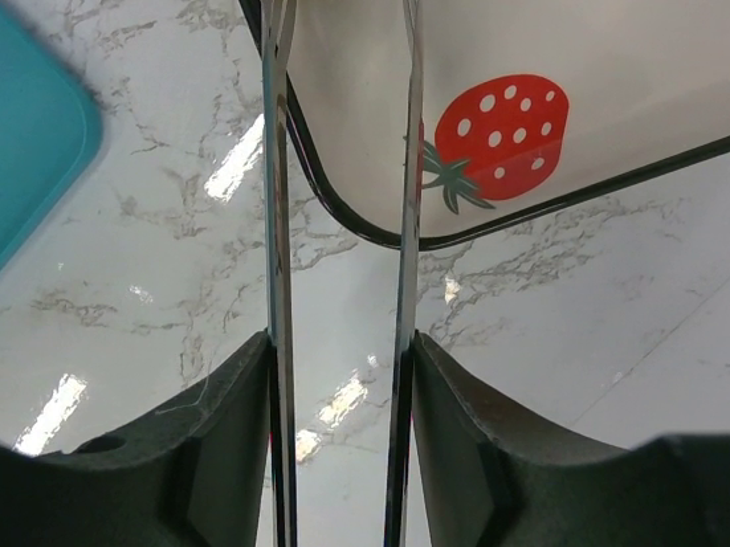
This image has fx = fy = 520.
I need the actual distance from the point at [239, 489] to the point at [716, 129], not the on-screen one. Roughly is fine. About 20cm.
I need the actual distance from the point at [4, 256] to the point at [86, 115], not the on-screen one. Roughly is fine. About 7cm.
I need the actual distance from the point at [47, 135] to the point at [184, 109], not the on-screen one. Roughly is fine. About 6cm.
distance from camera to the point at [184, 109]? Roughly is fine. About 21cm.
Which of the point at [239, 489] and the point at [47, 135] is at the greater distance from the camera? The point at [47, 135].
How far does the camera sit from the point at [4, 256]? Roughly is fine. About 22cm.
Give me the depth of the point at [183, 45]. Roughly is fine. About 20cm.
